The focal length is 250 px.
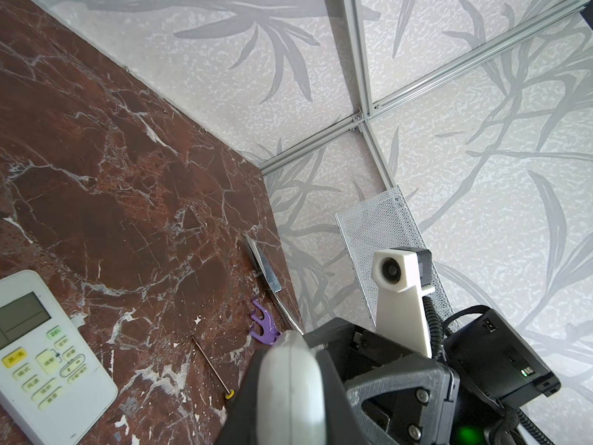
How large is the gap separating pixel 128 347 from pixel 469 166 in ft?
2.689

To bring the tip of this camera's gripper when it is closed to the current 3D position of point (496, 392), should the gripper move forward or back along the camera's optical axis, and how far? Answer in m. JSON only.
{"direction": "forward", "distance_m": 0.113}

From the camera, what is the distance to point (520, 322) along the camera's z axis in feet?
1.965

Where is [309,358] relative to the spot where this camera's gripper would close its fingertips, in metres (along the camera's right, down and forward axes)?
(0.005, -0.016, -0.026)

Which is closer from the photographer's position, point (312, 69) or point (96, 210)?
point (96, 210)

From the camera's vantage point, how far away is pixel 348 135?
810mm

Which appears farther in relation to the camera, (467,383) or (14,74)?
(14,74)

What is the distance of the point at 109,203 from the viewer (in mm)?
304

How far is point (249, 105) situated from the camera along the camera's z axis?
24.60 inches

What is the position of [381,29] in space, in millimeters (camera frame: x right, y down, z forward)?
(187, -398, 551)

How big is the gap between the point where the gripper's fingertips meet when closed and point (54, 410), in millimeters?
221

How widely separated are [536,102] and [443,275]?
483mm

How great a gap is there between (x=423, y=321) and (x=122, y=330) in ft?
0.976

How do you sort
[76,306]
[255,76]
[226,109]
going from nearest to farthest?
1. [76,306]
2. [255,76]
3. [226,109]

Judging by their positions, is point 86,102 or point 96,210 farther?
point 86,102

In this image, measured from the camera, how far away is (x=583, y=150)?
60.4 cm

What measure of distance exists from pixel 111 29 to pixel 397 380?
22.30 inches

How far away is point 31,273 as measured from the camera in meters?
0.203

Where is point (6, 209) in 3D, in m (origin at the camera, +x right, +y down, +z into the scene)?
(-0.254, -0.011, 0.215)

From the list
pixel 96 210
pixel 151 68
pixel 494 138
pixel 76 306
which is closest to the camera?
pixel 76 306

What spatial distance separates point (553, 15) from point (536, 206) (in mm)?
466

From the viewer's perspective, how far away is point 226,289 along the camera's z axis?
45.6 centimetres

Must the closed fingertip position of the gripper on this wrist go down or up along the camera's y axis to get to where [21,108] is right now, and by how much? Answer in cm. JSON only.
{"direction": "up", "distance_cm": 16.0}

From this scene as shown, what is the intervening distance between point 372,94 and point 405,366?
73.2 cm

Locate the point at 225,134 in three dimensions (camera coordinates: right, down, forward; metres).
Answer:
(-0.191, -0.224, 0.673)

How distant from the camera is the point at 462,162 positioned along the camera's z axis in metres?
0.691

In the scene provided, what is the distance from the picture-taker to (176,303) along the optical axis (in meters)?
0.345
